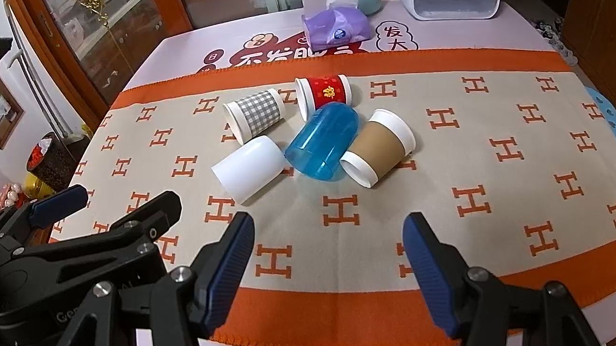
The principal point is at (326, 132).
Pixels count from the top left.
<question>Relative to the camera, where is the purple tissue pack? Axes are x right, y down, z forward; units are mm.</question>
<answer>(23, -241, 572)</answer>
